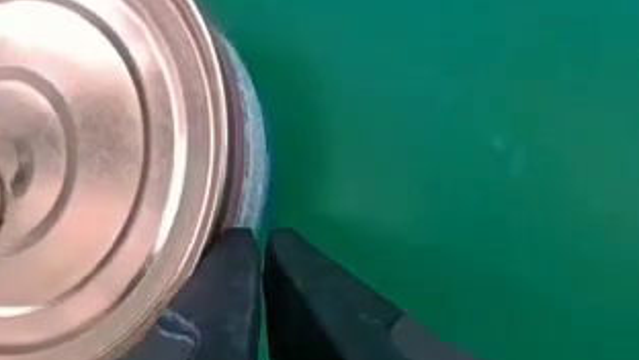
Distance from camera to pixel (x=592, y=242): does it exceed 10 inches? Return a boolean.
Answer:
false
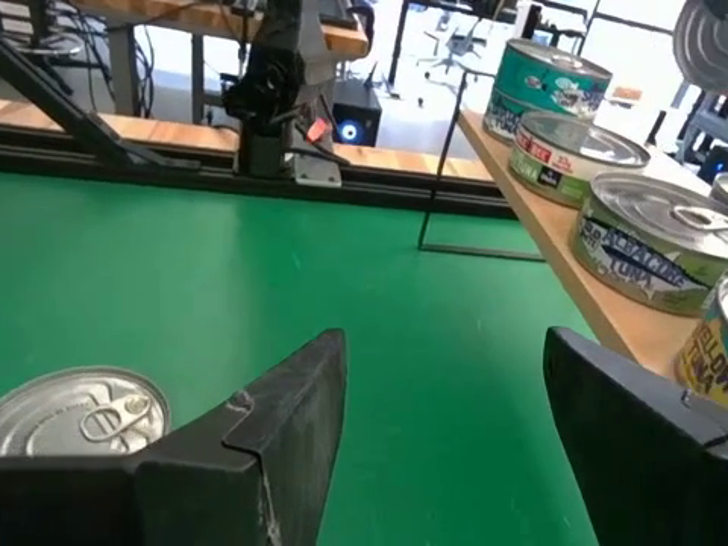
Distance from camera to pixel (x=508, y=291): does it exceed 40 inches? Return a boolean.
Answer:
false
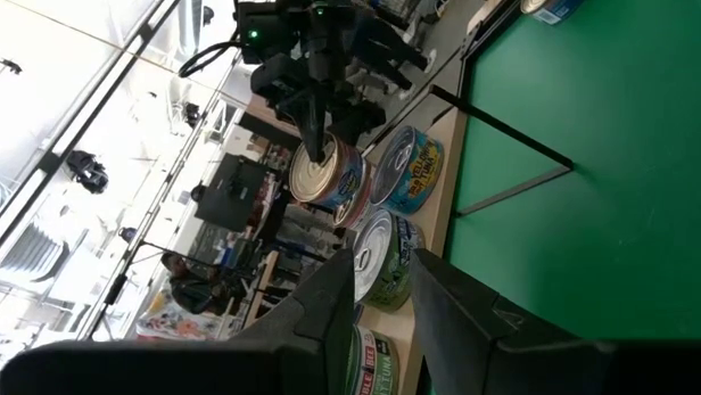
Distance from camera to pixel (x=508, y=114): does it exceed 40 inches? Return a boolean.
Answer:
false
